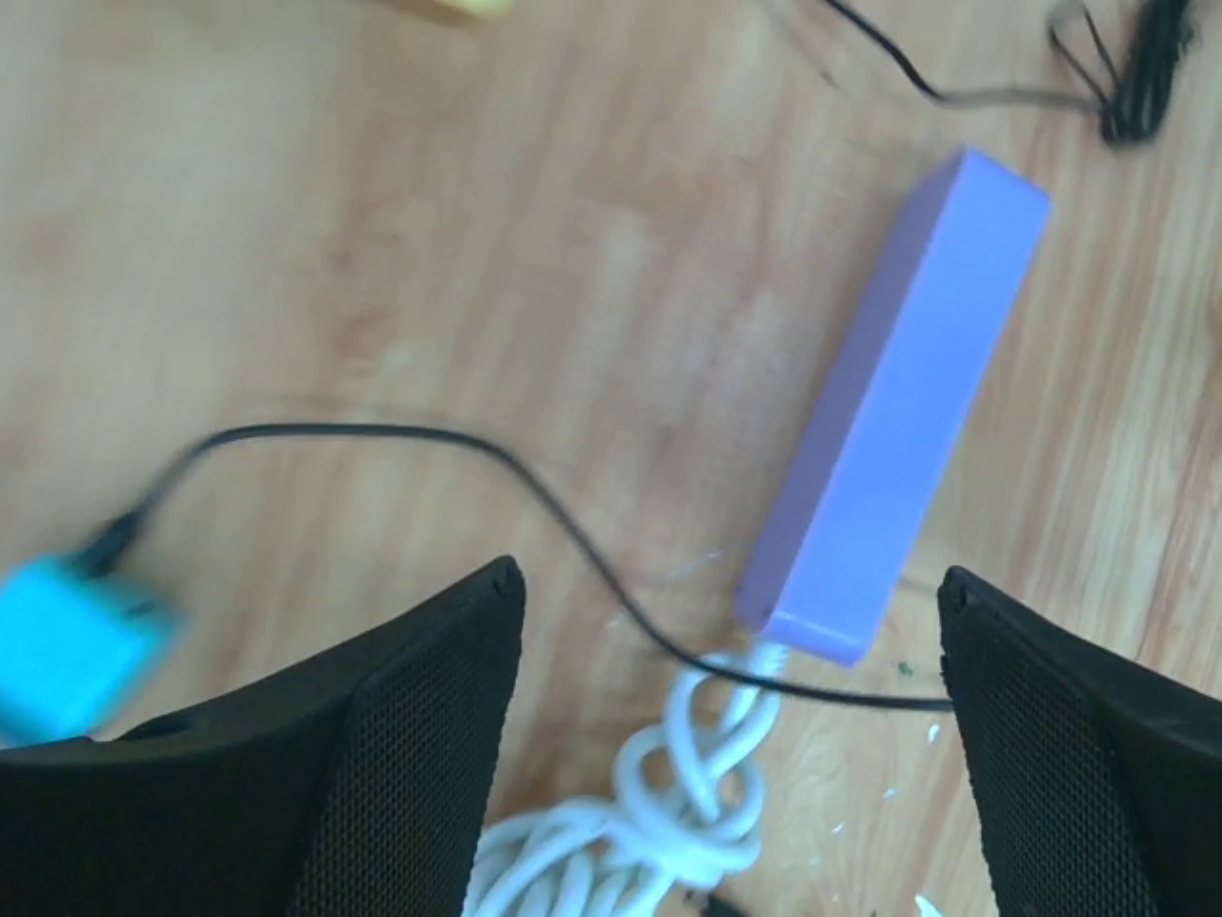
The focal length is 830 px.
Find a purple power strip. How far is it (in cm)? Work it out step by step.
Pixel: (938, 297)
Edges: (792, 645), (996, 163)
Size in the image = √((996 − 792)² + (645 − 163)²) = 523 px
True size ≈ 15.4 cm
Distance from the camera = focal length × true size ÷ size in the image = 830 × 15.4 ÷ 523 = 24.4 cm
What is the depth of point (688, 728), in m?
0.245
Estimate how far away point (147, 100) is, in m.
0.244
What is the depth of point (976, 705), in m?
0.123
